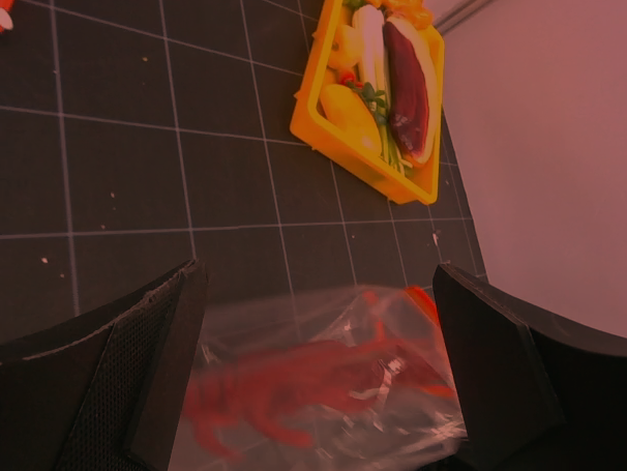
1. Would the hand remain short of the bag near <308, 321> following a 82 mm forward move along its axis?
Yes
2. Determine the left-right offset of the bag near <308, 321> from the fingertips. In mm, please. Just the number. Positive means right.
-19
